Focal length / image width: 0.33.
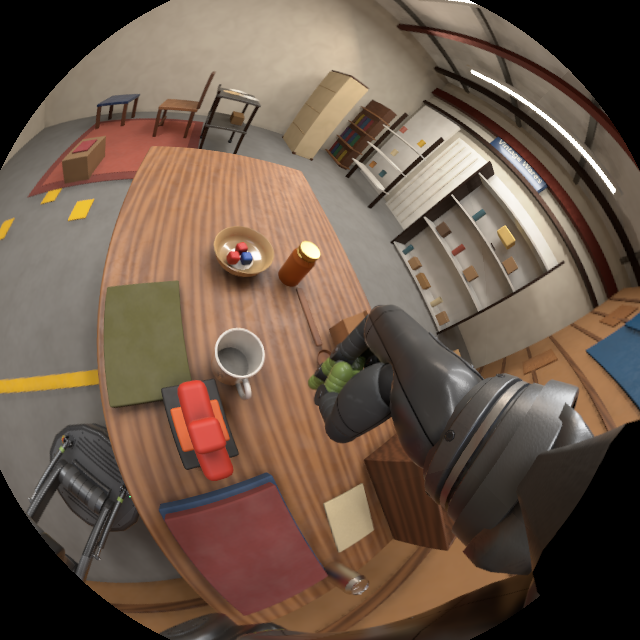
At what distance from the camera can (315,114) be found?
2480mm

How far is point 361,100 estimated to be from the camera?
2.922 m

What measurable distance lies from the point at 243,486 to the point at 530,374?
288.1 cm

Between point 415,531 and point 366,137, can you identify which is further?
point 366,137

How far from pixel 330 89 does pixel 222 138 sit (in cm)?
204.7

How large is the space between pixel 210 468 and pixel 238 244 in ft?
1.722

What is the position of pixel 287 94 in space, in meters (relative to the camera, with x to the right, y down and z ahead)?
(-0.654, -4.536, 2.505)

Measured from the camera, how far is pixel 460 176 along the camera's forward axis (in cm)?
295.0

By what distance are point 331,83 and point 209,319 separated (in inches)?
175.72

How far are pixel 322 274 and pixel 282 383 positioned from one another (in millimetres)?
392

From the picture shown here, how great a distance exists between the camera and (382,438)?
0.550 m

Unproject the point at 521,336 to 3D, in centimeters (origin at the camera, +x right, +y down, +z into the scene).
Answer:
(372.7, 30.5, 267.4)

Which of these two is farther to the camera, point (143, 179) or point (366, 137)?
point (366, 137)

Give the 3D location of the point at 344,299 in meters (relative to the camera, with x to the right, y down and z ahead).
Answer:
(0.083, -0.069, 0.712)

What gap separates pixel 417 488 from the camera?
1.146ft

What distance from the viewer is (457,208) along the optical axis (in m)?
2.623

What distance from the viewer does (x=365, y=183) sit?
14.704ft

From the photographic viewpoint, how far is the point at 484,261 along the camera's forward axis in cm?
246.2

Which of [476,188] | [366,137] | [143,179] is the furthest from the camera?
[366,137]

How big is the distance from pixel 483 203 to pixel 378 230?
188.9 centimetres

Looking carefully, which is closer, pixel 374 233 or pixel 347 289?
pixel 347 289

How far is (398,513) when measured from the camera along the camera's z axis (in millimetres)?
385

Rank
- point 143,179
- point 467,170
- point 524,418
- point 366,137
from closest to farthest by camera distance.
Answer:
point 524,418 → point 143,179 → point 467,170 → point 366,137
